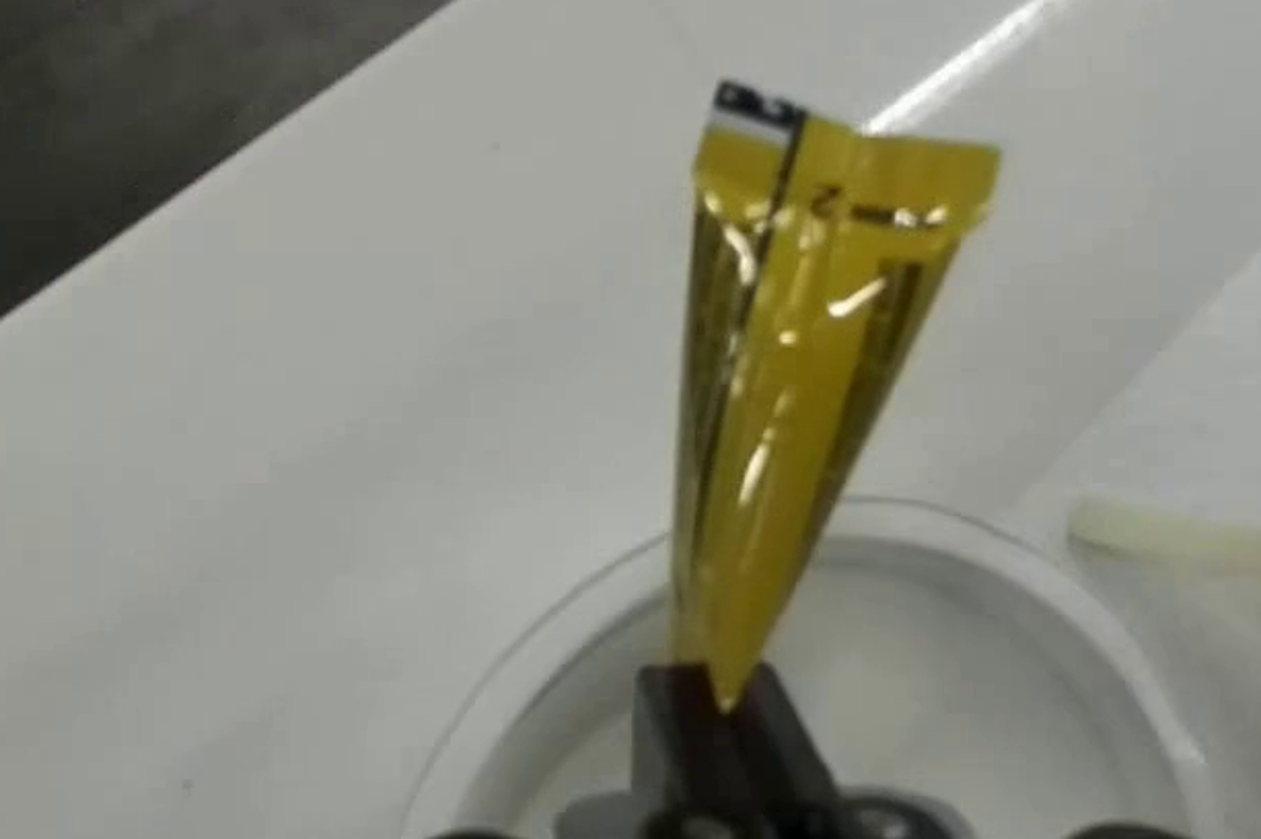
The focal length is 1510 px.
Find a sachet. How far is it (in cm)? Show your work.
Position in the image: (817, 342)
Opposite edges: (714, 694), (855, 132)
Size in the image = √((855 − 714)² + (694 − 132)²) = 579 px
Real size ≈ 5.7 cm
Depth = focal length × real size ÷ size in the image = 1510 × 5.7 ÷ 579 = 14.9 cm
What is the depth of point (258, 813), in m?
0.27
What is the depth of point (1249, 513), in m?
0.32
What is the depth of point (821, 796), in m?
0.14
